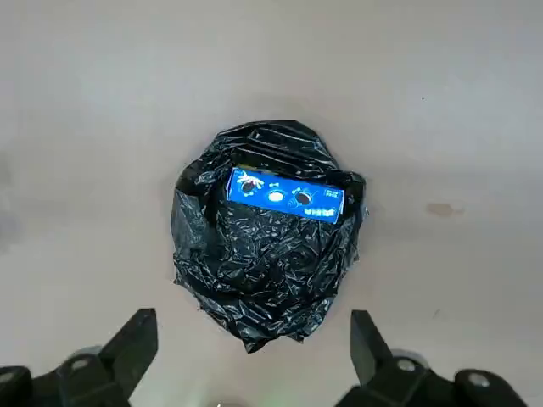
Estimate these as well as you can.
Based on this photo, what's the distance between the bag near (262, 280) and the surface at (52, 265)?
a: 0.394 meters
b: 0.776 meters
a: 0.394 meters
what depth is the surface at (361, 29) at
a: 0.506 meters
b: 0.306 meters
a: 0.506 meters
Estimate the distance from the camera to the bag near (262, 280).
a: 1.178 meters
b: 2.313 meters
c: 0.600 meters
d: 4.542 meters
c: 0.600 meters
Give me the depth of the surface at (349, 214).
a: 0.527 meters
b: 0.097 meters
c: 0.171 meters
d: 0.300 meters
a: 0.527 meters
How much distance separates the camera from the surface at (433, 41)?
a: 0.509 meters
b: 0.293 meters
a: 0.509 meters
How much is the distance from the surface at (358, 109) to the surface at (192, 351)?
a: 0.548 meters
b: 0.162 meters
c: 0.298 meters
d: 0.088 meters
a: 0.548 meters
